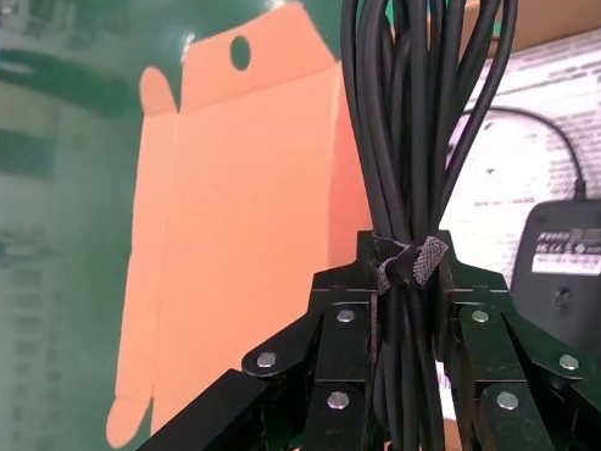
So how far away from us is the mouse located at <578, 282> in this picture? approx. 8.3 inches
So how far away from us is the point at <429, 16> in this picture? approx. 5.3 inches
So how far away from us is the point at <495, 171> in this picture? approx. 10.7 inches
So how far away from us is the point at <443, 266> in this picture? approx. 5.6 inches
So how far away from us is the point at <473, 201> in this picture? approx. 11.0 inches
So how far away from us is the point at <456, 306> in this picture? approx. 4.9 inches
